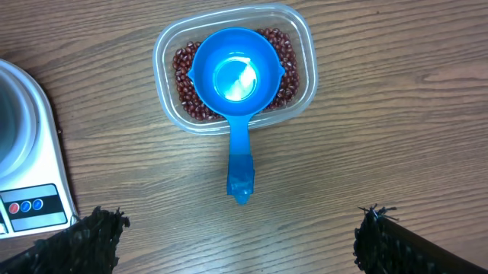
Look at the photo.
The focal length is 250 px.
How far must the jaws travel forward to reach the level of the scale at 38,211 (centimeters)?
~16.2 centimeters
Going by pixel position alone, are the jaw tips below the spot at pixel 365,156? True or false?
true
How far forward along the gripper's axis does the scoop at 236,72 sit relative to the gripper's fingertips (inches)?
~8.2 inches
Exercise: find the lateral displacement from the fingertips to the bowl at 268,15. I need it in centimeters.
2.5 centimeters to the right
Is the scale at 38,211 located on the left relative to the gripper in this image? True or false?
true
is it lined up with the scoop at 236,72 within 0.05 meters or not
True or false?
true
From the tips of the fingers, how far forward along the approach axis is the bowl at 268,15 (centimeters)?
~19.8 centimeters
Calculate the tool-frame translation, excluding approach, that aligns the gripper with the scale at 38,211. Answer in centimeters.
25.1 centimeters to the left, 13.9 centimeters down
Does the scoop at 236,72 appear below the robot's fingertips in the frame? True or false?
false
